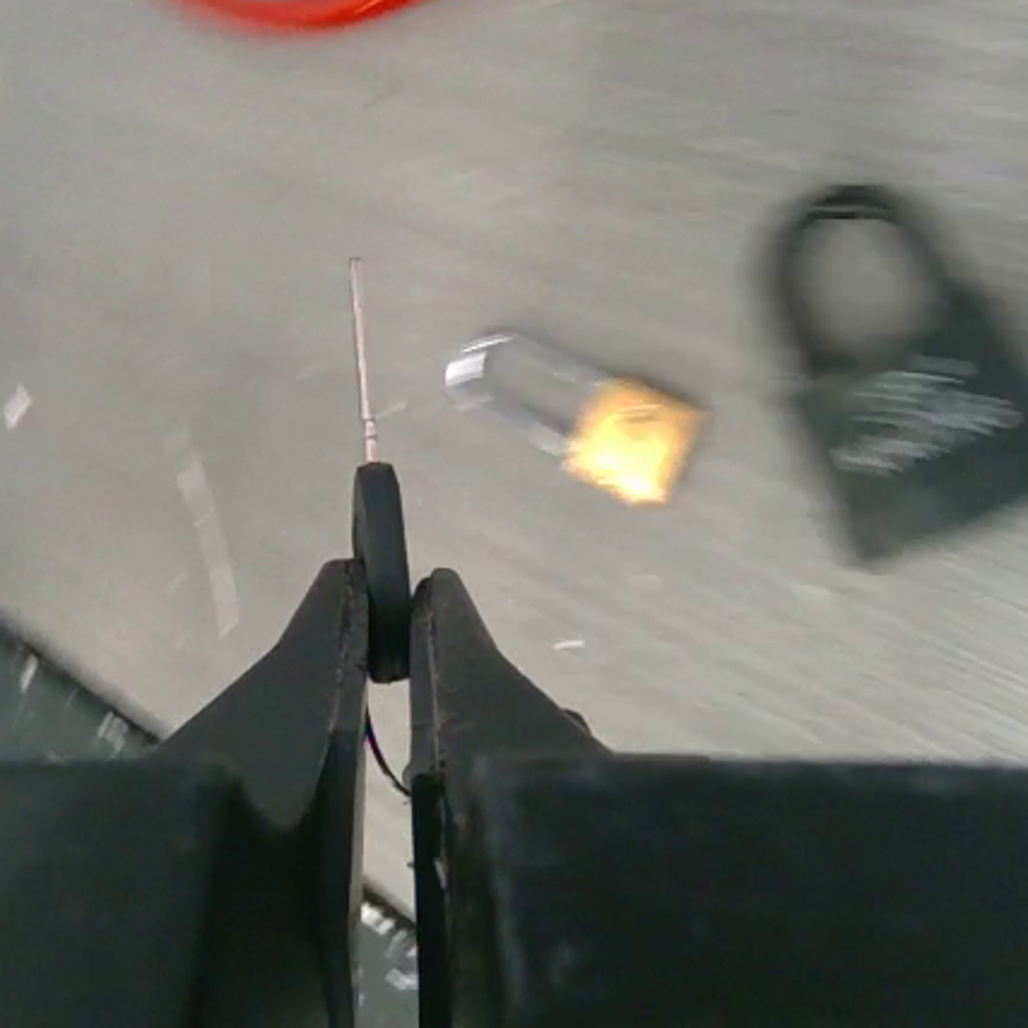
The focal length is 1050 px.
[request] What would the padlock at (928, 412) measure tip to tip?
[reply] 3.5in
[request] What distance is the padlock at (928, 412) from the camera at?
[reply] 9.2in
